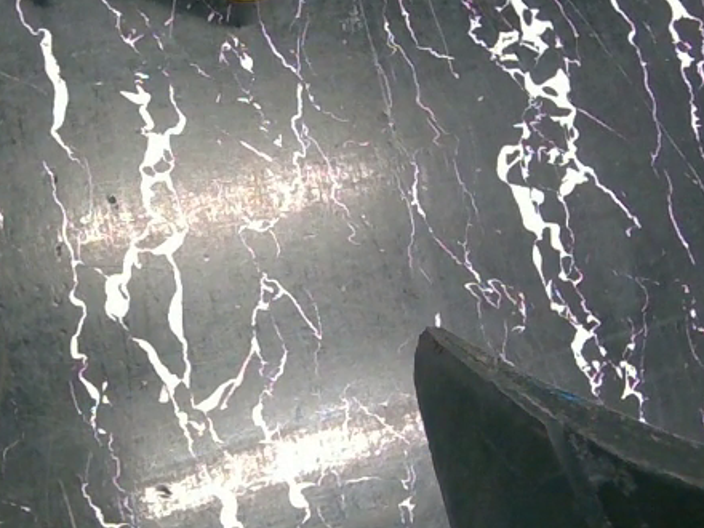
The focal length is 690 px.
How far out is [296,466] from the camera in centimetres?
32.5

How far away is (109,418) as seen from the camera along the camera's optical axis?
294 mm

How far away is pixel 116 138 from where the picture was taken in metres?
0.307

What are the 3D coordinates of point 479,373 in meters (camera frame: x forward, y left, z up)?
(0.123, -0.021, -0.018)

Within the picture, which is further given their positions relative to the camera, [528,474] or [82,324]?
[82,324]

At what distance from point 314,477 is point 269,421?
1.34 inches

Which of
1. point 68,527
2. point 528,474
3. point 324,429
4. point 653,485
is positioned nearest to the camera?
point 653,485

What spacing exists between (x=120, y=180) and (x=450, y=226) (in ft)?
0.550

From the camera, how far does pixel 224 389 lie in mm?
316

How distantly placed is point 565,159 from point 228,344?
21.1 centimetres

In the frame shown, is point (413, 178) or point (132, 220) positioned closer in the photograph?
point (132, 220)

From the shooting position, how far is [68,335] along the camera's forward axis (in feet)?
0.954

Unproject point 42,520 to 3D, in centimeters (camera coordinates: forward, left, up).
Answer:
(27.9, 13.3, -11.1)

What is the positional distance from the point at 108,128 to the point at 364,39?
14.0 centimetres

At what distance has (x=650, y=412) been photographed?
40.3 centimetres

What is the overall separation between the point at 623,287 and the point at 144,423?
26.4cm

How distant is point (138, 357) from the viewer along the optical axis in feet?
0.990

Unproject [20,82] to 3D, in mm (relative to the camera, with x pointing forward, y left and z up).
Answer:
(293, 151, 83)

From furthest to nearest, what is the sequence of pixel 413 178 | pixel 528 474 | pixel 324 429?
pixel 413 178 → pixel 324 429 → pixel 528 474

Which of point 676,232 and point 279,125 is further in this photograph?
point 676,232

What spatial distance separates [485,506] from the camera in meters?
0.118

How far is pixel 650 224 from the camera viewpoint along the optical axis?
416 millimetres

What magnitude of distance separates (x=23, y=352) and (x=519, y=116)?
0.920 ft
